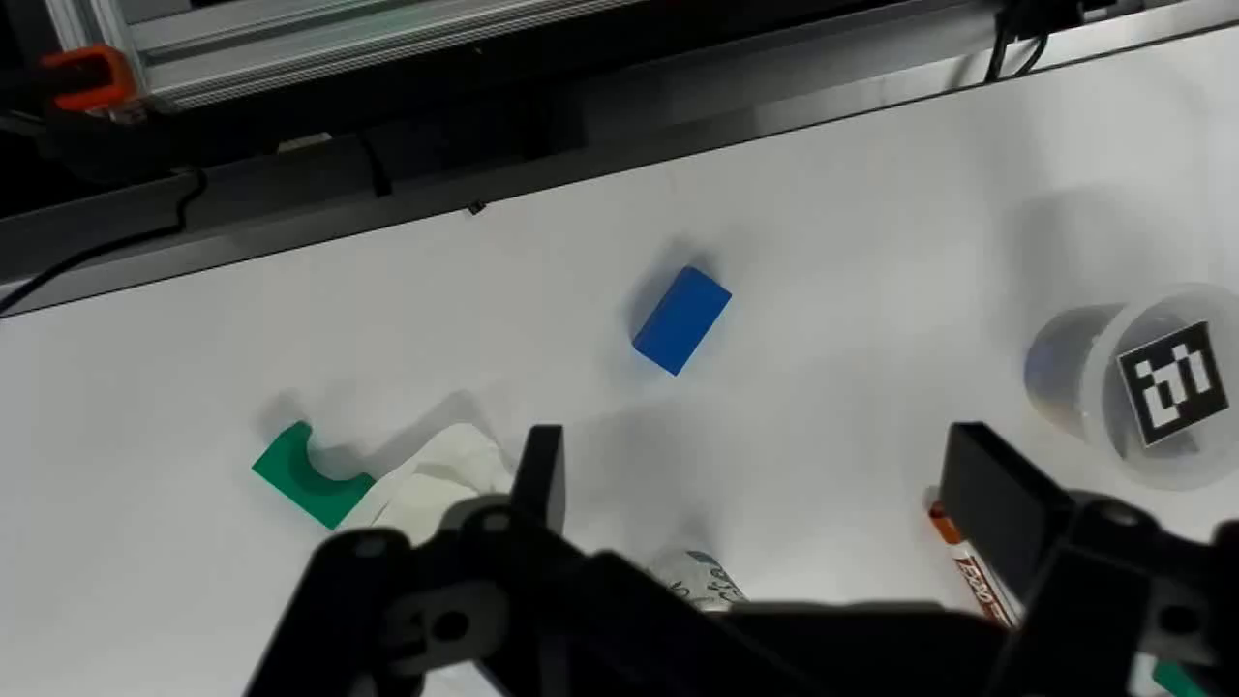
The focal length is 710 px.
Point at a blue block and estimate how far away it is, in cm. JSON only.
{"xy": [683, 319], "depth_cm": 43.0}
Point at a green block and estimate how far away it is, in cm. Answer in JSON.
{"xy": [311, 480], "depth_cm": 43.5}
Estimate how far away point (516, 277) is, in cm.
44.4
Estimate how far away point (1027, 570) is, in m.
0.128
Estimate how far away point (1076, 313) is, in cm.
45.2
